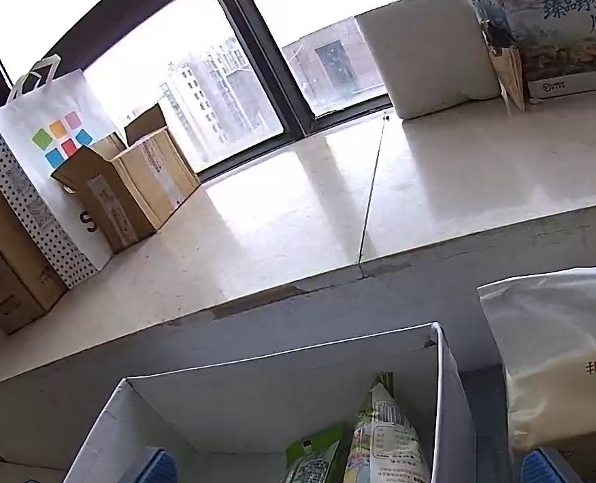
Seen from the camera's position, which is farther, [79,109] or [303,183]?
[79,109]

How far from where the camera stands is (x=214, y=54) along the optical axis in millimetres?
820

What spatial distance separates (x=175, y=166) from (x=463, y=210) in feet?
2.227

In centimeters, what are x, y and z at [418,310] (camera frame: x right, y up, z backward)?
(9.3, -5.1, -30.9)

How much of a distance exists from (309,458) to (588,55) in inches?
22.56

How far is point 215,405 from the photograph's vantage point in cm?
32.4

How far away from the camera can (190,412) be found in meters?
0.341

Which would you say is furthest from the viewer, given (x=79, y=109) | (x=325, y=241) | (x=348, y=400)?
(x=79, y=109)

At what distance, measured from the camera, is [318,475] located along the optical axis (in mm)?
259

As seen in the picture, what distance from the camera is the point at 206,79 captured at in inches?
33.65

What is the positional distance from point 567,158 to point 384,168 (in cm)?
20.5

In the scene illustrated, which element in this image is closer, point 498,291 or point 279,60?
point 498,291

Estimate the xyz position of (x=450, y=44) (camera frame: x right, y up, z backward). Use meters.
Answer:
(0.203, 0.293, -0.524)

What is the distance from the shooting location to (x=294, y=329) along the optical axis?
0.347m

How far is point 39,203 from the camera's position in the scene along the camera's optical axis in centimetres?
68.8

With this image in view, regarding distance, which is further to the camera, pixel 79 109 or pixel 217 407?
pixel 79 109

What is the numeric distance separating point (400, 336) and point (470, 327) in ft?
0.339

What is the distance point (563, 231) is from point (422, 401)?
0.154 m

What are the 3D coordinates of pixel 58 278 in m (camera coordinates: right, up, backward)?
(-0.498, -0.050, -0.769)

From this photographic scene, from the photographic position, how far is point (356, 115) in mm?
786

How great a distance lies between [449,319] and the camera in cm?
30.6

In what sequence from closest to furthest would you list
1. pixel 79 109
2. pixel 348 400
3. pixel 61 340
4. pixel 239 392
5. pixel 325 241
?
pixel 348 400 → pixel 239 392 → pixel 325 241 → pixel 61 340 → pixel 79 109

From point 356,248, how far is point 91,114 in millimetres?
801
